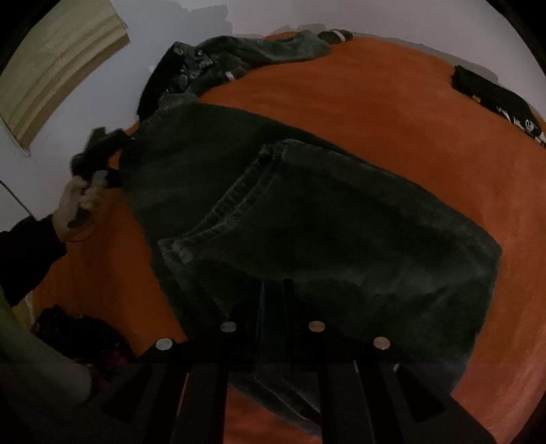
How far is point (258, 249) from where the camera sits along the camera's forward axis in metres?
0.20

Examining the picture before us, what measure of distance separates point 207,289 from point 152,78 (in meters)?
0.68

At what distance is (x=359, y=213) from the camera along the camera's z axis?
18.5 cm

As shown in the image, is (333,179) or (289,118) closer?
(333,179)

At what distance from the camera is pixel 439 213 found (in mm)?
153

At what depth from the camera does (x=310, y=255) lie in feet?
0.62

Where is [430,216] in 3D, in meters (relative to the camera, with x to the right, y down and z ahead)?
(0.148, -0.012, 0.156)

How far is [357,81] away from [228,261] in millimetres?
444

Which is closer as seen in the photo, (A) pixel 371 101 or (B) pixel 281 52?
(A) pixel 371 101

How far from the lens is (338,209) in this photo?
0.19 metres

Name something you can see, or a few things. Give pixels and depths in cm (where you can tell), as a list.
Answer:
- black garment (494, 99)
- orange bedspread (392, 112): 27.4 cm

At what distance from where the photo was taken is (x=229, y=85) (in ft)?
1.63

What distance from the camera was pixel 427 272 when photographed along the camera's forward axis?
0.14 m

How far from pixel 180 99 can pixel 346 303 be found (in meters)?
0.60

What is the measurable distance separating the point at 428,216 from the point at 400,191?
0.04m

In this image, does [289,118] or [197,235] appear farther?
[289,118]

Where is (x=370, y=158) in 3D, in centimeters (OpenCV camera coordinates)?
(12.8, -9.2, 24.3)

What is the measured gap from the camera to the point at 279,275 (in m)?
0.19
